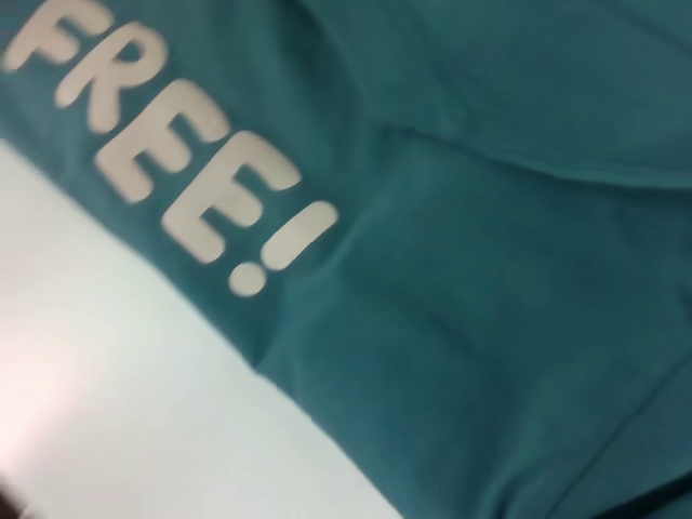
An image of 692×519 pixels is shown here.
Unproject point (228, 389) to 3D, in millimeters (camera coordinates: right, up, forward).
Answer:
(-49, -51, 261)

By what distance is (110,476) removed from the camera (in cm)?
27.3

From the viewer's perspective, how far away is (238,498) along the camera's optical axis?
25.5 centimetres

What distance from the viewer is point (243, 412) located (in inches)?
10.16

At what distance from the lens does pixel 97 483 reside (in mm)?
275

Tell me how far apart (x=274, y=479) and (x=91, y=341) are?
0.329 feet

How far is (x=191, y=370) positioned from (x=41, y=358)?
7.5cm

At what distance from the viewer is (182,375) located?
10.54 inches

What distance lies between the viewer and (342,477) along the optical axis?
0.801ft

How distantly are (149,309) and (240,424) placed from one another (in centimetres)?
6.2

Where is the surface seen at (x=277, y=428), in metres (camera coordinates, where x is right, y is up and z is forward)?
(-0.029, -0.065, 0.253)

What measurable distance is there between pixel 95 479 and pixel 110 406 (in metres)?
0.031

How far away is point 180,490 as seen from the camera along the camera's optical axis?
263 mm

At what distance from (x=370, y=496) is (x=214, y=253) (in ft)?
0.348

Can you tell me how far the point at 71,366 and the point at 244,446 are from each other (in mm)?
88

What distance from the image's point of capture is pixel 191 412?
265mm

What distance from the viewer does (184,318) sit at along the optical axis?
0.269 m

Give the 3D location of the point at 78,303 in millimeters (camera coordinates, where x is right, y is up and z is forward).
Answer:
(-119, -18, 286)
